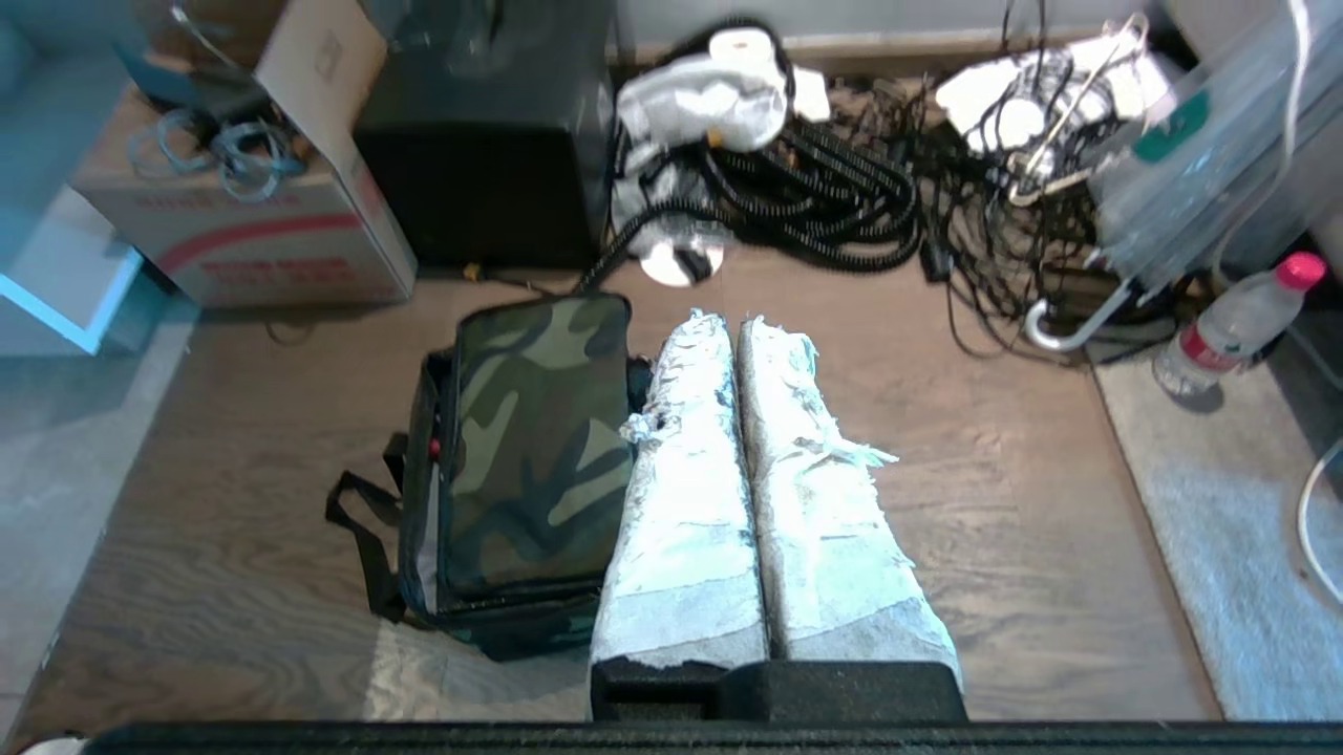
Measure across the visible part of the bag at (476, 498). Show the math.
Actual span ≈ 31.5 cm
Edge pixels: (442, 630), (529, 301)
Span in pixels = √((529 - 442)² + (630 - 301)²) = 340 px
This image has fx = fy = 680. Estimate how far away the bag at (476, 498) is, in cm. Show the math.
Distance from the camera = focal length · actual span / span in pixels = 680 · 31.5 / 340 = 63.0 cm
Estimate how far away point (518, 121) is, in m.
0.710
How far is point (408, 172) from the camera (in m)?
0.765
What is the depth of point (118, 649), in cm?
68.8
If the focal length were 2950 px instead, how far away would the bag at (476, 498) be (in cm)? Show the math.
Distance from the camera = focal length · actual span / span in pixels = 2950 · 31.5 / 340 = 273.3 cm
